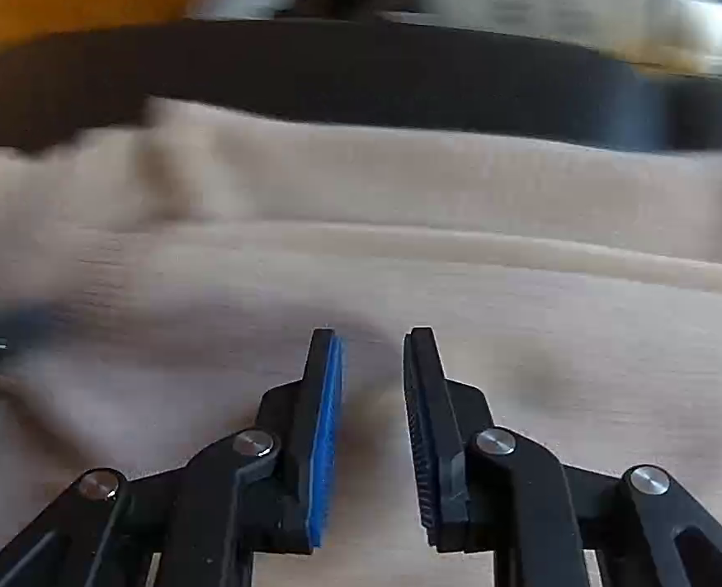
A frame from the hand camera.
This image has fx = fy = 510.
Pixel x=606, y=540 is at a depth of 7.0 centimetres.
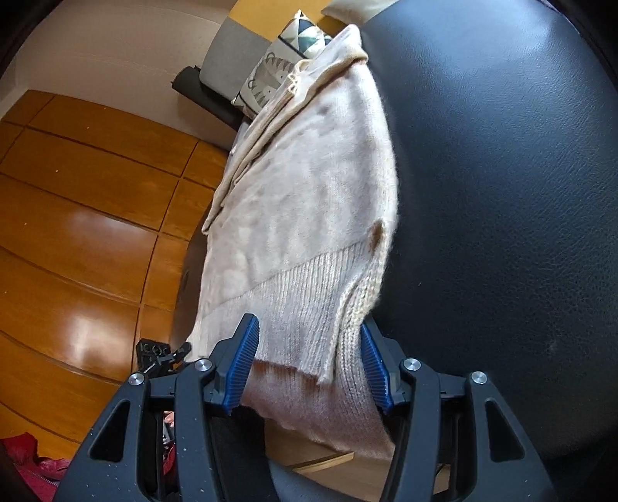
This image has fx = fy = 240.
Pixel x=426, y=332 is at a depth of 9.5 centimetres.
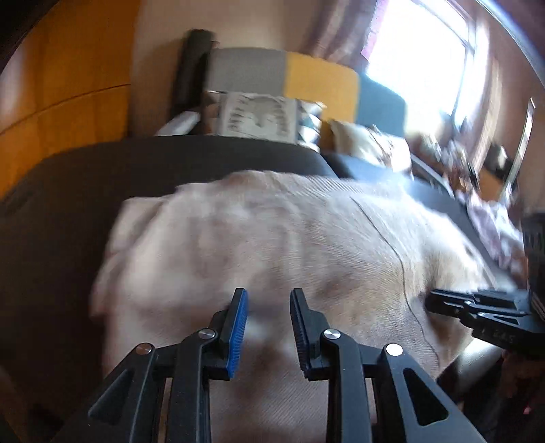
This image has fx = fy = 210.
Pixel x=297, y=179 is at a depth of 25.6 centimetres.
